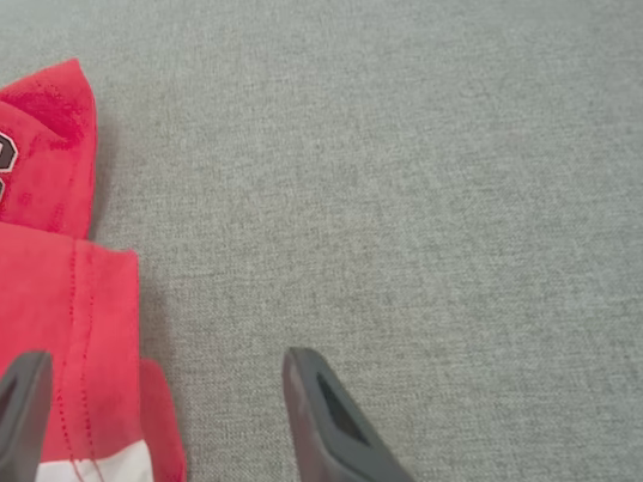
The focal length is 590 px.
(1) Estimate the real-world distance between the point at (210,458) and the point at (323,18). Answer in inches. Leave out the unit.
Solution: 8.3
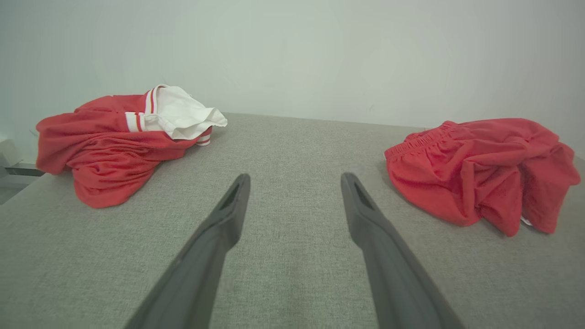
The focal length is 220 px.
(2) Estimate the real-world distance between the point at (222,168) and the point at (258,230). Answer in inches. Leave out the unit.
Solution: 4.6
